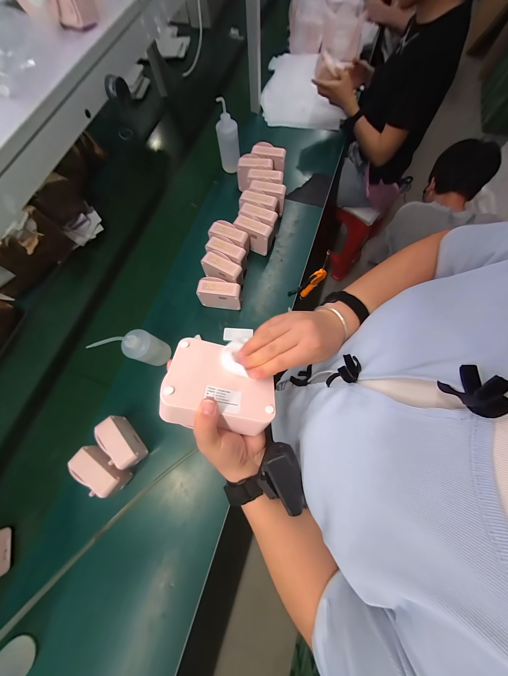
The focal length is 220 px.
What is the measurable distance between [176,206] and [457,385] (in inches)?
36.20

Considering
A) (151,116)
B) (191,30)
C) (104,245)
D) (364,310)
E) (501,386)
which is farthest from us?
(191,30)

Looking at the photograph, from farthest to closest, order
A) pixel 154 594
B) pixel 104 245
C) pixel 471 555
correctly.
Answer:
pixel 104 245
pixel 154 594
pixel 471 555

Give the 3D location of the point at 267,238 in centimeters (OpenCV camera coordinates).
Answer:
(4.3, -31.3, 67.9)

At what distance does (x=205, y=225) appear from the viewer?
769 millimetres

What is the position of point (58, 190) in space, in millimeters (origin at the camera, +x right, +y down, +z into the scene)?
(-678, -512, 753)

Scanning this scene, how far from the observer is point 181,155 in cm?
95.6

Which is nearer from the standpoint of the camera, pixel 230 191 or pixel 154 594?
pixel 154 594

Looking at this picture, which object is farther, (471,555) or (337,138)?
(337,138)

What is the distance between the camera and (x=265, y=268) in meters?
0.741

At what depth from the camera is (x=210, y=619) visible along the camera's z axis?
1.084 metres

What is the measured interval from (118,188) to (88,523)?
1104 millimetres

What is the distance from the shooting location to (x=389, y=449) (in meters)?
0.179

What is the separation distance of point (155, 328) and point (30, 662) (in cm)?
75.9

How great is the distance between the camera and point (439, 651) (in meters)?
0.125

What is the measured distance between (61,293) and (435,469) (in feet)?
3.567

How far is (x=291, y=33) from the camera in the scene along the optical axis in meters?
1.063

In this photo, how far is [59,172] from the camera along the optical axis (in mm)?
783

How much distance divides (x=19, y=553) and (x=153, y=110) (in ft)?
5.469

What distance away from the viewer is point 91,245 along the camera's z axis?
78.7 centimetres

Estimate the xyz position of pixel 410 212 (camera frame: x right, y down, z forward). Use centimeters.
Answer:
(59.7, -48.0, 83.0)

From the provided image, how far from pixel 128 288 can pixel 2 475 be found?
63.1 cm

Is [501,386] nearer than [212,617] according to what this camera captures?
Yes
